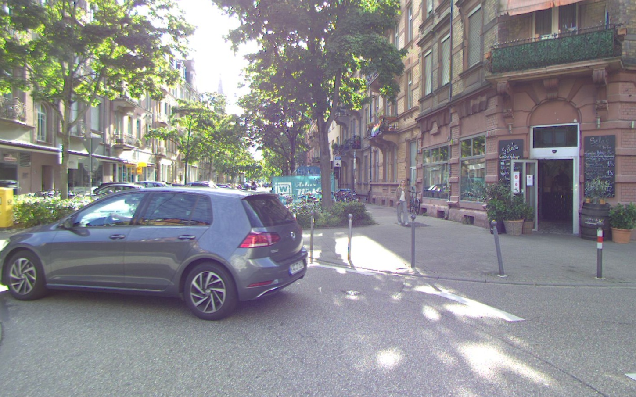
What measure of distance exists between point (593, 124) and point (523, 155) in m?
1.94

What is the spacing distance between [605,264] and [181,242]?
7569mm

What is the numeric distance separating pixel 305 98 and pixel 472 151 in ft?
22.2

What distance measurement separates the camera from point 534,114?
1283cm

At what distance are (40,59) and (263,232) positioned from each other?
18.3 m

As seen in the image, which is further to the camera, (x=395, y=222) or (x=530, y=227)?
(x=395, y=222)

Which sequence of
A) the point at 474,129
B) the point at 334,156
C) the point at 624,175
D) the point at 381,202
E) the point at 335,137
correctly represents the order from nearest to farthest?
the point at 624,175 → the point at 474,129 → the point at 381,202 → the point at 334,156 → the point at 335,137

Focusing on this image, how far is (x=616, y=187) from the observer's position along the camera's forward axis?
37.9ft

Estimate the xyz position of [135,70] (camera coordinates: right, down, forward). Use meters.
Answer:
(-7.46, -5.03, 17.57)

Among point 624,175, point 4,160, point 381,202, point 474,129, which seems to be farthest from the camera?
point 381,202

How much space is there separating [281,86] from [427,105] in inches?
281

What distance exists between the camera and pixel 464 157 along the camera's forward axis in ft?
53.2

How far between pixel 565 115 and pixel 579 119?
437 millimetres

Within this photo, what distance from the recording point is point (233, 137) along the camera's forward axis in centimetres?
4387

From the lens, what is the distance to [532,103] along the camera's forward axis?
12.7 metres

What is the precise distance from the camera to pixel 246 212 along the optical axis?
4.89m

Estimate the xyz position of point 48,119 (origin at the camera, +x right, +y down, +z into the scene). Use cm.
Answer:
(-1568, -439, 2520)

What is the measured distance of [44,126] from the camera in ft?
82.2

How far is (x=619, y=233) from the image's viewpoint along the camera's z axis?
1102 cm

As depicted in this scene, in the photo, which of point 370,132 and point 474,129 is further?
point 370,132

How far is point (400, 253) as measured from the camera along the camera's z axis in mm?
9302

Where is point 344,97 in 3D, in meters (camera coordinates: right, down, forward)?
(1.06, -3.89, 17.20)

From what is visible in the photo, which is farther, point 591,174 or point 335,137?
point 335,137
